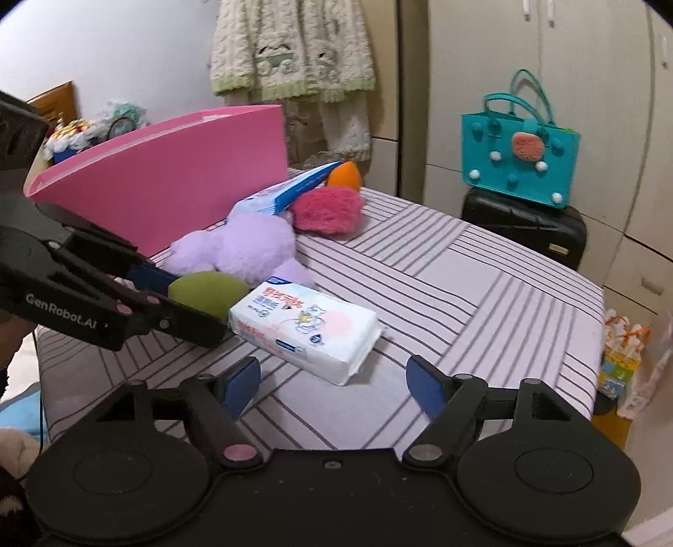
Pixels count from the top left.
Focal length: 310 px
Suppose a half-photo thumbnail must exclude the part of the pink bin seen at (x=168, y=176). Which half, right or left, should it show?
right
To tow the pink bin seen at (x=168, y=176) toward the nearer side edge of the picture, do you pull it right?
no
